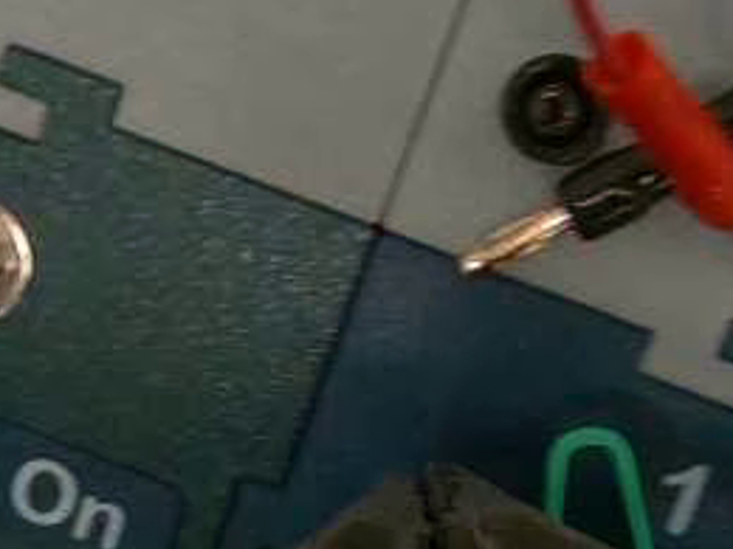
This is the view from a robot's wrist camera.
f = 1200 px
What's the camera depth reading for the green knob near (596, 482)? 16 cm.
distance camera the point at (218, 480) 16 cm.
Find the distance between the point at (601, 12) and the green knob near (596, 482). 6 cm.
I need the depth offset of the point at (421, 77) relative to the point at (610, 54), please. 3 cm.
Depth check: is the point at (74, 443) in front of the point at (683, 181) from the camera's point of view? No.
Distance of the point at (601, 12) from the lens? 15 cm.
How far away does the point at (647, 358) sit from the point where this was shot? 15 cm.
In three-dimensional space, how far apart are the point at (421, 77) and the point at (683, 181)? 4 cm.
